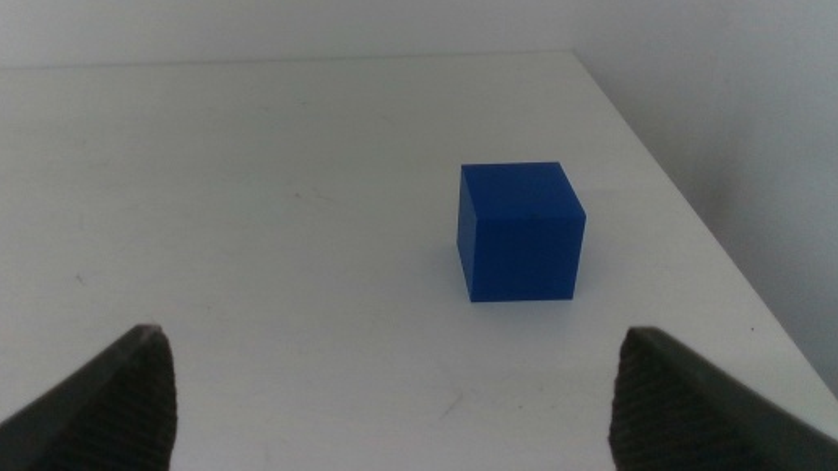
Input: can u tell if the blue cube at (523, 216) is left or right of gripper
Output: right
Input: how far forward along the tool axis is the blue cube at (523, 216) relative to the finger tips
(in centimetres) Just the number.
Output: 21.3
